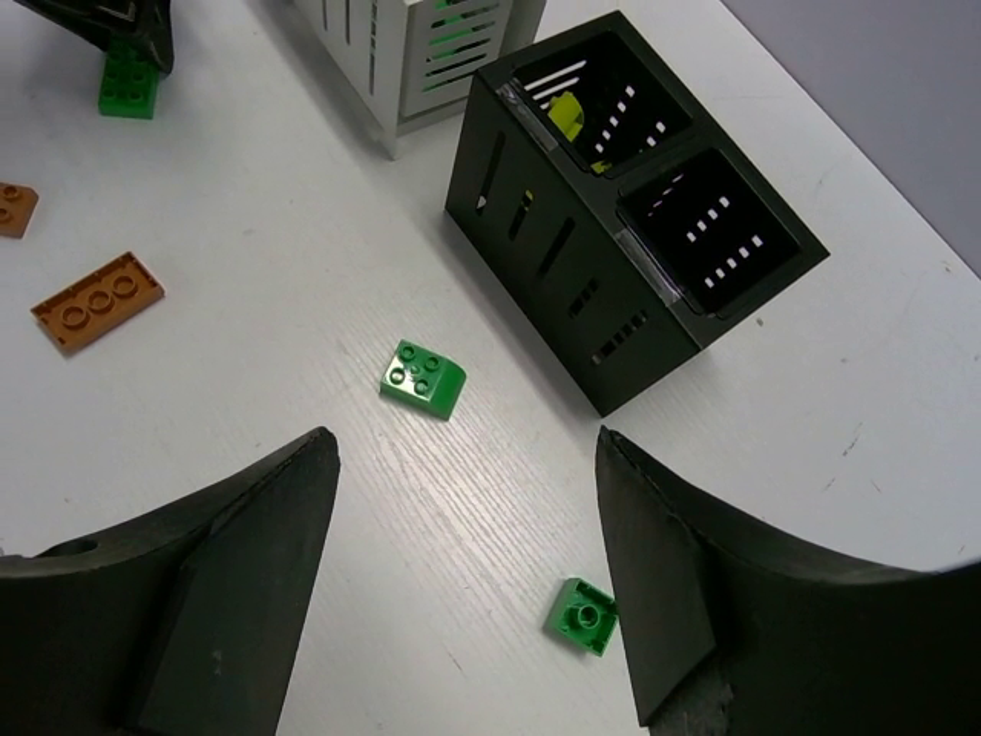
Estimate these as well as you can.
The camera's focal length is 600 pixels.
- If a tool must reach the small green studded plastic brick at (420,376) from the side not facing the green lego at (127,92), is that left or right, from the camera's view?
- Right.
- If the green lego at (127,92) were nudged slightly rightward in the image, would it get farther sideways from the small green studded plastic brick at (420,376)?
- No.
